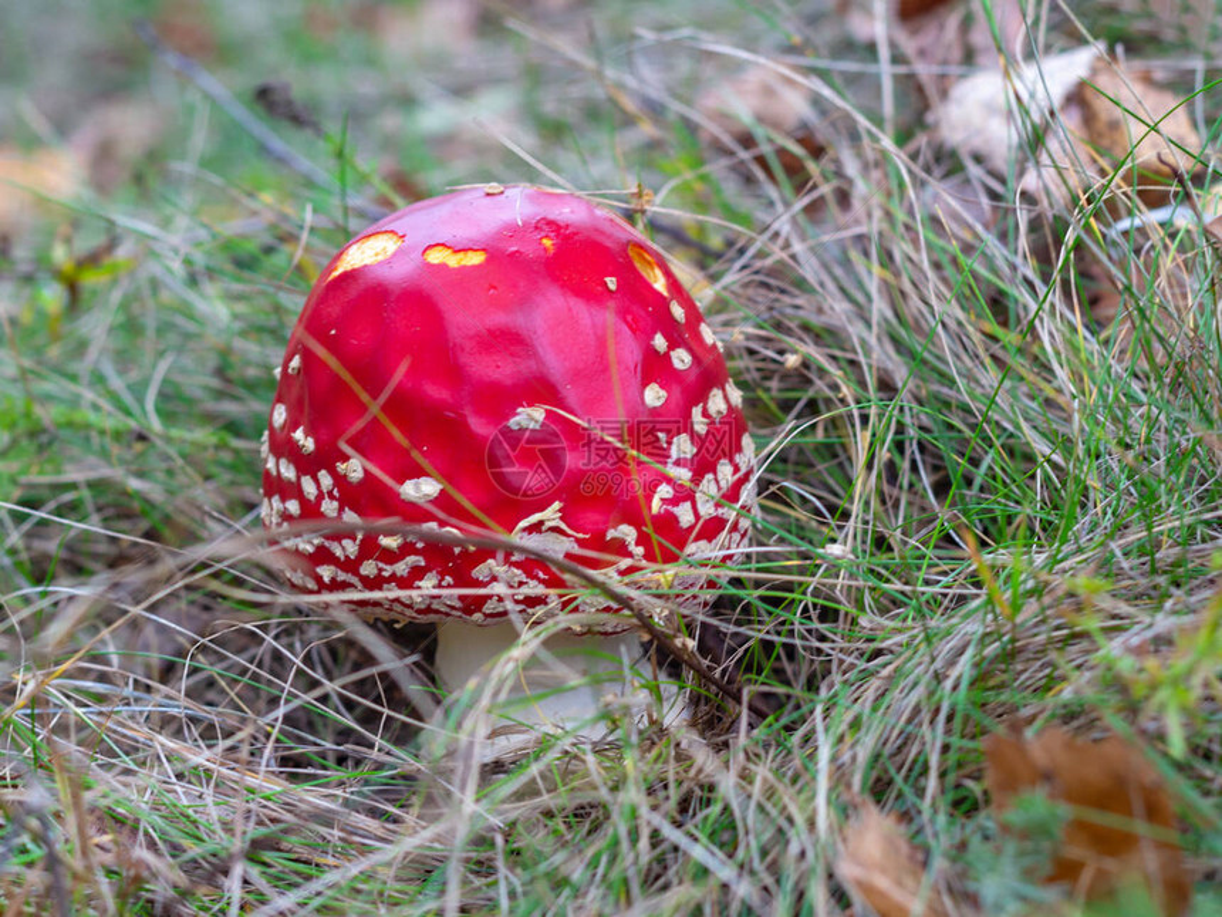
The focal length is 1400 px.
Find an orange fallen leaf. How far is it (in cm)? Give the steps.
Position in the image: (1137, 125)
Opposite edges: (1087, 77), (1190, 174)
Span in pixels = sqrt((1190 - 1087)^2 + (174 - 77)^2) = 141 px
Real span: about 3.1 cm
Depth = focal length * real span / span in pixels = 1400 * 3.1 / 141 = 30.8 cm
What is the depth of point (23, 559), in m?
0.304
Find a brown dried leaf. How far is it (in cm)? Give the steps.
Position in the image: (1097, 813)
Opposite edges: (992, 735), (1190, 897)
Span in pixels = sqrt((1190 - 992)^2 + (897 - 735)^2) = 256 px
Real span: about 3.4 cm
Depth = focal length * real span / span in pixels = 1400 * 3.4 / 256 = 18.6 cm
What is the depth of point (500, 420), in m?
0.241
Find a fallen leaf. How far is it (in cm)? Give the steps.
Position in the image: (1073, 127)
Opposite edges: (934, 110), (1201, 144)
Span in pixels = sqrt((1201 - 934)^2 + (144 - 110)^2) = 269 px
Real span: about 6.0 cm
Depth = focal length * real span / span in pixels = 1400 * 6.0 / 269 = 31.2 cm
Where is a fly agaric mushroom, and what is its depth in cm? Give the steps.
Position in the image: (506, 428)
Opposite edges: (318, 279), (702, 599)
Span in pixels = sqrt((702 - 318)^2 + (599 - 279)^2) = 500 px
Real span: about 8.7 cm
Depth = focal length * real span / span in pixels = 1400 * 8.7 / 500 = 24.4 cm
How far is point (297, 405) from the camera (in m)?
0.253
